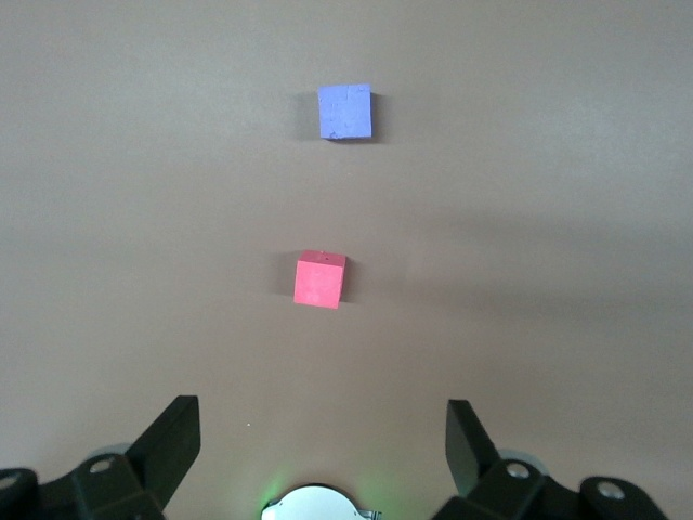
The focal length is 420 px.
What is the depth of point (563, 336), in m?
0.62
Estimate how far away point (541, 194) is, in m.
0.57
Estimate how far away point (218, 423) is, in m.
0.68
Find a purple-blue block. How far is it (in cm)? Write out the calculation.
Location: (344, 103)
Endpoints: (344, 84), (346, 137)
Span in the image = sqrt((346 - 344)^2 + (137 - 84)^2) = 53 px
Real span: about 6.0 cm
Depth = focal length * real span / span in the image = 420 * 6.0 / 53 = 47.5 cm
